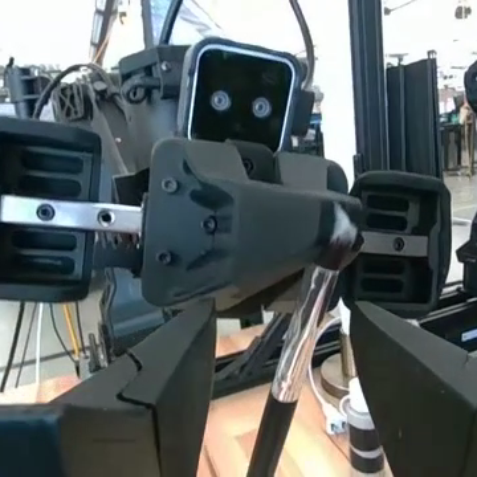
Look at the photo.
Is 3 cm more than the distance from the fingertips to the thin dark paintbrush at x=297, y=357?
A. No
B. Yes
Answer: B
